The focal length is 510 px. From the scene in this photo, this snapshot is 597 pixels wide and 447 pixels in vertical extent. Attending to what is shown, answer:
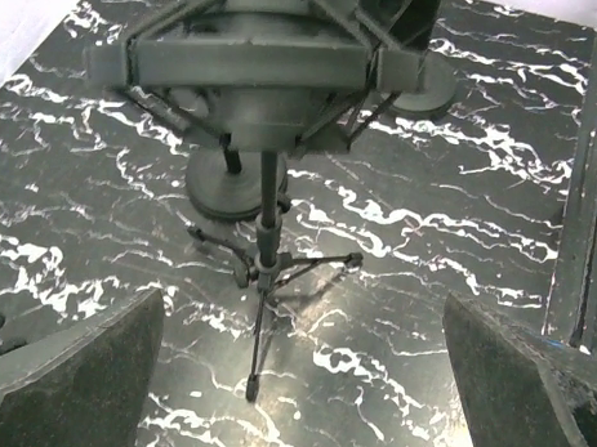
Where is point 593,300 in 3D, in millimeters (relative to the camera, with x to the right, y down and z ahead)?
(303, 79, 504)

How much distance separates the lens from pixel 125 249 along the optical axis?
54.0 cm

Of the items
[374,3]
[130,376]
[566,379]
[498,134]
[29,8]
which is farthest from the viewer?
[29,8]

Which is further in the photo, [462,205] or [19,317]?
[462,205]

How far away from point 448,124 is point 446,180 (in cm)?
8.4

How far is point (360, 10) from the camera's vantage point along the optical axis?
183mm

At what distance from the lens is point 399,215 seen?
0.555 m

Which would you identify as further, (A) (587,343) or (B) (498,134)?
(B) (498,134)

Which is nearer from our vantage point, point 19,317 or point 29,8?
point 19,317

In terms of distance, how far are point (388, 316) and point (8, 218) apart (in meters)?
0.427

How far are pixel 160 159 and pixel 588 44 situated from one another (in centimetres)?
59.1

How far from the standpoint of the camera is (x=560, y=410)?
0.081 meters

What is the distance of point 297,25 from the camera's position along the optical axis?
7.37 inches

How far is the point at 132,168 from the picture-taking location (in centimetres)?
59.3

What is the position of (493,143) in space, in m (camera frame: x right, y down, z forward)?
(0.234, -0.096, 0.603)

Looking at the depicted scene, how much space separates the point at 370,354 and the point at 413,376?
0.044m

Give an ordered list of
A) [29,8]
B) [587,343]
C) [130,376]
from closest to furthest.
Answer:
1. [130,376]
2. [587,343]
3. [29,8]

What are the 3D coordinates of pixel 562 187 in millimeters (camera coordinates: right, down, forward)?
(303, -41, 570)

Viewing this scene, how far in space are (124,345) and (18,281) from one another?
18.68 inches

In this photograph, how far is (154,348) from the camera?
0.144 metres

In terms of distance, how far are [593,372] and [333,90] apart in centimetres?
13.7

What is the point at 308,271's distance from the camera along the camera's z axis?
52.3cm

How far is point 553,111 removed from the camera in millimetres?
626
